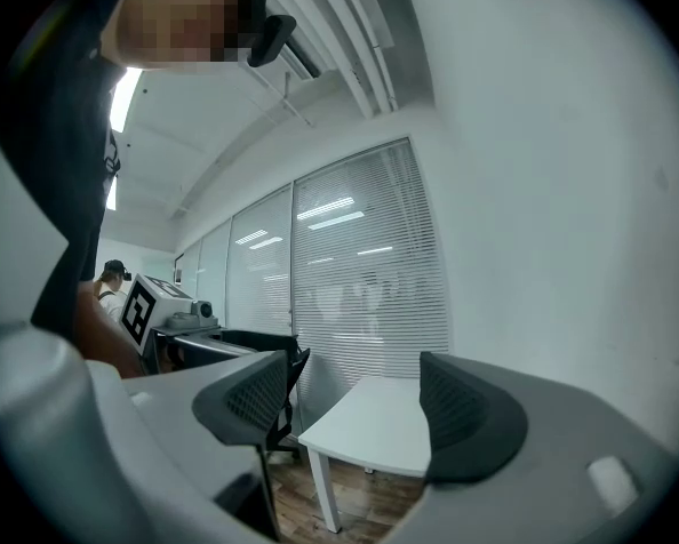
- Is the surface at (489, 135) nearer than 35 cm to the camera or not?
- no
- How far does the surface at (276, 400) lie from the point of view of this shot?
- From where the picture was taken, the surface at (276, 400) is about 7.7 cm away.
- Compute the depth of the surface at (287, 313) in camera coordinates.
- From the lens, the surface at (287, 313) is about 136.9 cm away.
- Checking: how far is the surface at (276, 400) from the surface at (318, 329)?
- The actual distance between the surface at (276, 400) and the surface at (318, 329) is close to 120.2 cm.
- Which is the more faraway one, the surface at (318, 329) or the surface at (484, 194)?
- As for the surface at (318, 329) and the surface at (484, 194), the farther away is the surface at (318, 329).
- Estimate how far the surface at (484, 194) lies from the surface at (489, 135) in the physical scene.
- Going straight from the surface at (489, 135) to the surface at (484, 194) covers 48.0 cm.
